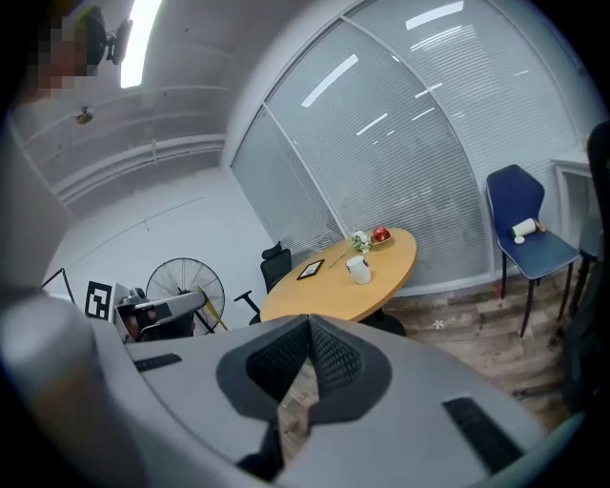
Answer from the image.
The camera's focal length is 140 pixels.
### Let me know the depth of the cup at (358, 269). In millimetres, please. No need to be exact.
496

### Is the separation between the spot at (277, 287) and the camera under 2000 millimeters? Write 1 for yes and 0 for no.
1

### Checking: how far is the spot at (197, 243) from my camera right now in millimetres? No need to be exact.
1555

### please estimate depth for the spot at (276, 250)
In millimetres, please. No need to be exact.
1804

